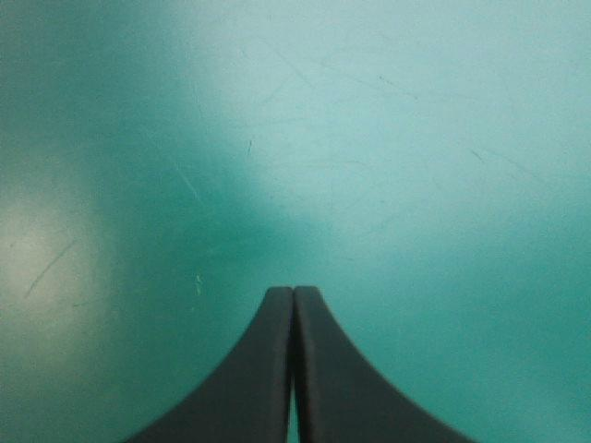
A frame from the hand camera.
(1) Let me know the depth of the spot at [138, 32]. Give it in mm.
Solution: 210 mm from the camera.
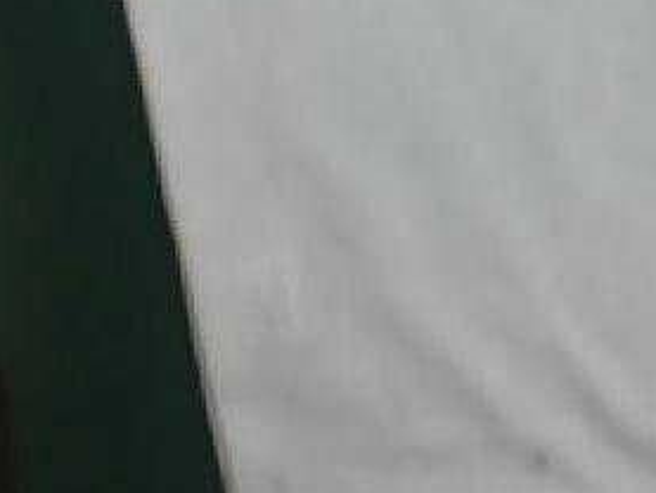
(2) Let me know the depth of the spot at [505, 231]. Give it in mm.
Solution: 252 mm from the camera.
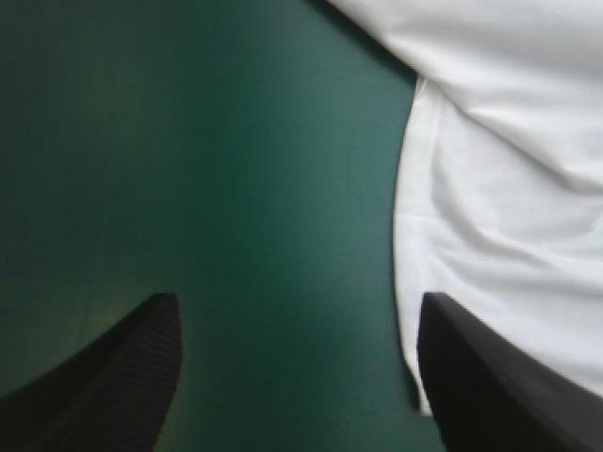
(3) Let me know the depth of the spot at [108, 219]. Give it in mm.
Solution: 343 mm from the camera.
